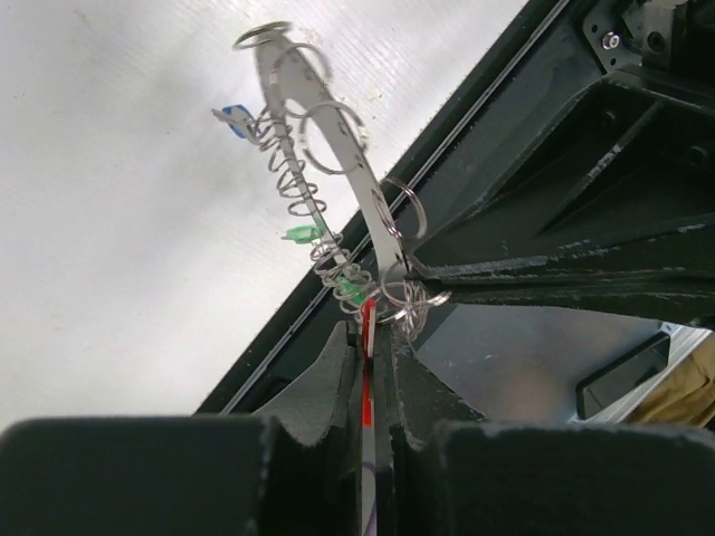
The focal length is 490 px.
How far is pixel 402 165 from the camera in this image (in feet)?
1.34

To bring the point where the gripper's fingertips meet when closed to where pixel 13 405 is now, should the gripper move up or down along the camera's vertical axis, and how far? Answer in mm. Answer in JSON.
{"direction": "down", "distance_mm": 90}

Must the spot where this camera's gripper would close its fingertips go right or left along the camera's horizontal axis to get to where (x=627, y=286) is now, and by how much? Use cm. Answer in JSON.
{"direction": "right", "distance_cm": 6.3}

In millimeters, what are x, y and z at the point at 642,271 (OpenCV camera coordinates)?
(69, 1, 114)

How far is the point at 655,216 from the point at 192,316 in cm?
36.5

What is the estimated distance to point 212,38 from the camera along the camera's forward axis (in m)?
0.32

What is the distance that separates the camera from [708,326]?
12.0cm

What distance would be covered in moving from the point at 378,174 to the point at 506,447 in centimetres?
38.4

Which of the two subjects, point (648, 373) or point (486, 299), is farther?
point (648, 373)

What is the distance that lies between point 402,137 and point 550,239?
28.7cm

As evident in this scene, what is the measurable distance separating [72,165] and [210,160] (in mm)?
88

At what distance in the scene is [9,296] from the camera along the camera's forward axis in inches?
13.94

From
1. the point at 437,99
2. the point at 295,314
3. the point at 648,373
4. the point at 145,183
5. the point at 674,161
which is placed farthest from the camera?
the point at 648,373

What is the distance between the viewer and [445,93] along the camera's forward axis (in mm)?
389

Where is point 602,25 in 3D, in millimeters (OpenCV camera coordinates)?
(210, -208, 402)

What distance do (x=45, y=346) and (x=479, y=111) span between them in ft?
1.30

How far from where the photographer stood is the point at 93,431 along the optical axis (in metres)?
0.03

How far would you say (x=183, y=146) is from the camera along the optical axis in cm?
34.5

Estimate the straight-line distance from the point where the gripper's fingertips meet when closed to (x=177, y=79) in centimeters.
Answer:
25.8

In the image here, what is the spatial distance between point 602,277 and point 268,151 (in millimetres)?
290

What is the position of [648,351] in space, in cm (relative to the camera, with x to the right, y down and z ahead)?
(42.1, 12.0, 67.6)

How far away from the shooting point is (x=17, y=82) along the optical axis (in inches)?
11.69

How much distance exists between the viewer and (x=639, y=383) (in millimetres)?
705

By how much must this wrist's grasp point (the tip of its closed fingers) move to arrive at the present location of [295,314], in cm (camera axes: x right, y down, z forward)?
(-6.2, 2.3, 29.9)

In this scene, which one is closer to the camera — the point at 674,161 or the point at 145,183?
the point at 674,161

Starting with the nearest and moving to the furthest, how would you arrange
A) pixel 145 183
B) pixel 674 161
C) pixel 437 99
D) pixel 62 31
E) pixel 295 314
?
pixel 674 161 < pixel 62 31 < pixel 145 183 < pixel 437 99 < pixel 295 314
